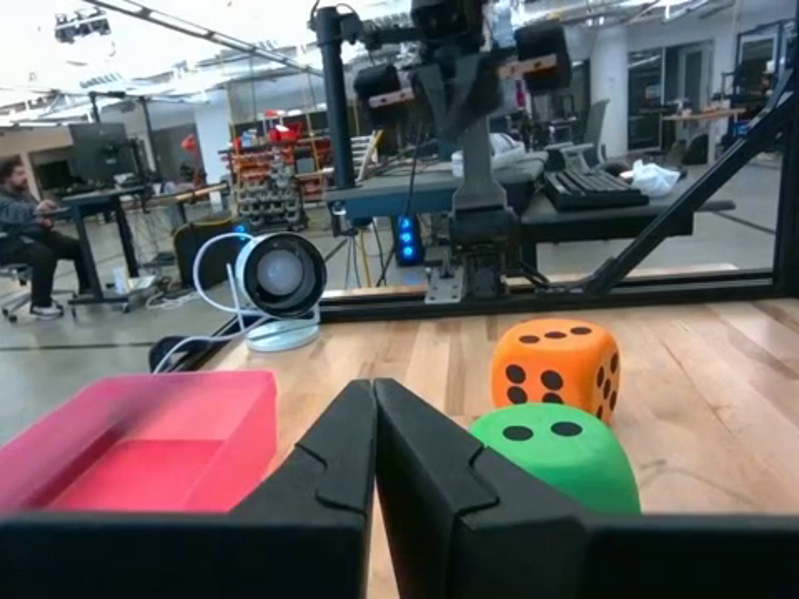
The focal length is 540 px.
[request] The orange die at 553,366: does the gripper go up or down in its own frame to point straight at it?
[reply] Down
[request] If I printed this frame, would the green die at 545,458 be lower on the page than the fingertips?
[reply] Yes
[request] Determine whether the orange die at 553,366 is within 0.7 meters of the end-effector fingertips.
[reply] Yes
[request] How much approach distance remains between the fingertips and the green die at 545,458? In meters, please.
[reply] 0.142 meters
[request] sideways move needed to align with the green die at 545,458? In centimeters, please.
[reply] Right: 10.5 centimeters
